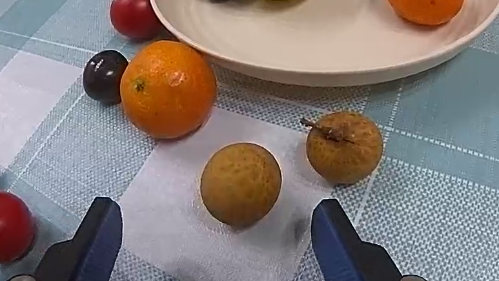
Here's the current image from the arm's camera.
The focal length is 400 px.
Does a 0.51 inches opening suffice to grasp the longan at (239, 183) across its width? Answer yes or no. No
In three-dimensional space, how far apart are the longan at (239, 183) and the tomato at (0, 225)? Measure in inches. ~3.8 inches
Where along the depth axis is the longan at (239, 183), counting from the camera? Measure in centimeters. Close to 12.3 centimeters.
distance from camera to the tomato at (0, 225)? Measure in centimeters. Its depth is about 13.5 centimeters.
